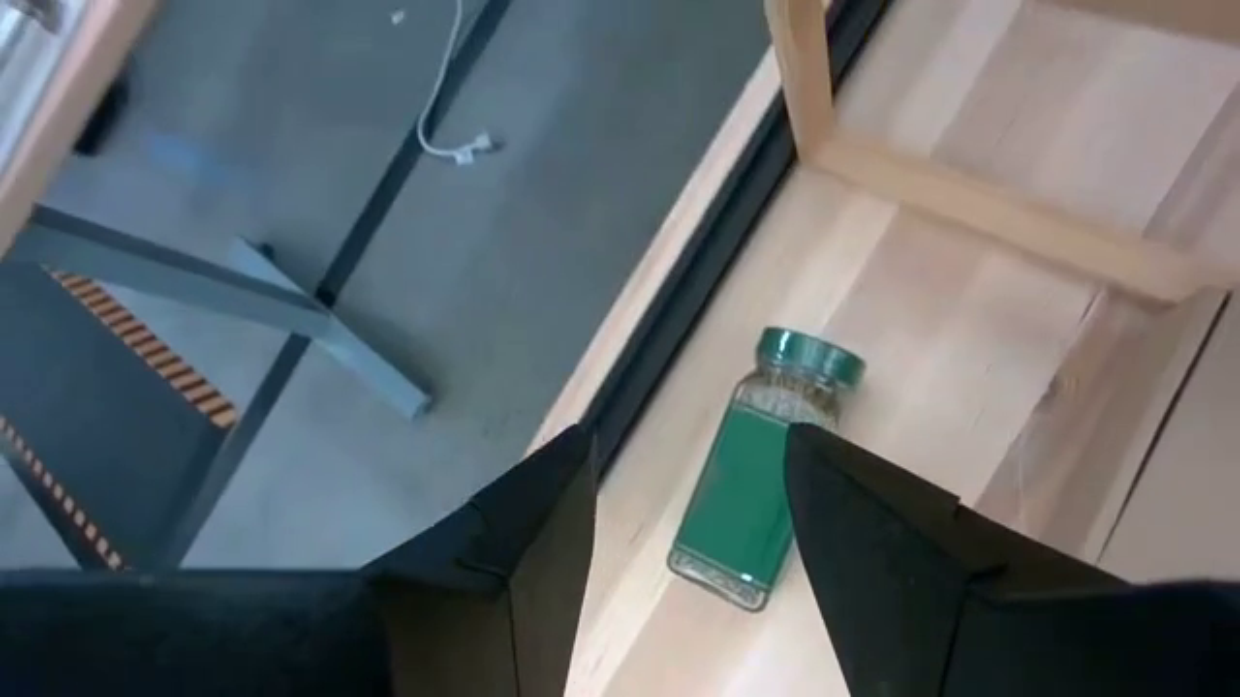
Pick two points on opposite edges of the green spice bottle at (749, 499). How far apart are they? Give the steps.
Actual size: about 11.3 cm
Opposite edges: (712, 589), (817, 337)
Apparent size = sqrt((817 - 712)^2 + (589 - 337)^2) = 273 px
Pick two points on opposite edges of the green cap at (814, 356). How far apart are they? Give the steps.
Actual size: about 4.5 cm
Opposite edges: (759, 339), (863, 372)
Apparent size = sqrt((863 - 759)^2 + (372 - 339)^2) = 109 px
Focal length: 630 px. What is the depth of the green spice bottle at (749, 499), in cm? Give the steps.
Depth = focal length * actual size / apparent size = 630 * 11.3 / 273 = 26.1 cm
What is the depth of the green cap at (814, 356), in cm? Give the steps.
Depth = focal length * actual size / apparent size = 630 * 4.5 / 109 = 26.0 cm
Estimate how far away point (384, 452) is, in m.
1.32
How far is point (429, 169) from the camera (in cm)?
148.8
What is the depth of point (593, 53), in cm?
140.9
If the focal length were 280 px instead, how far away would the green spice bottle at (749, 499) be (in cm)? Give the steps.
Depth = focal length * actual size / apparent size = 280 * 11.3 / 273 = 11.6 cm
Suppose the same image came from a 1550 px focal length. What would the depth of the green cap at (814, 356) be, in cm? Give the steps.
Depth = focal length * actual size / apparent size = 1550 * 4.5 / 109 = 64.0 cm
